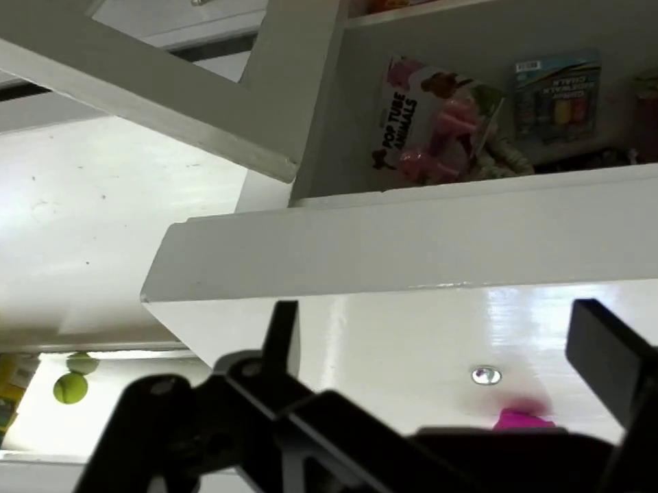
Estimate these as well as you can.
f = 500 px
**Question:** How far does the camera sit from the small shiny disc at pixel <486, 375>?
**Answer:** 31.3 centimetres.

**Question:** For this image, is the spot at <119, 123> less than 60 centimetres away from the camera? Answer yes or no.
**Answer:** Yes.

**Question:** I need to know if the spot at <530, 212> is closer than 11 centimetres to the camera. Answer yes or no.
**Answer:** No.

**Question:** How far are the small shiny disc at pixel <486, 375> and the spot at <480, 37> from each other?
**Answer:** 38.0 centimetres.

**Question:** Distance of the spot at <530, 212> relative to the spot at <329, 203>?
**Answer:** 11.6 centimetres.

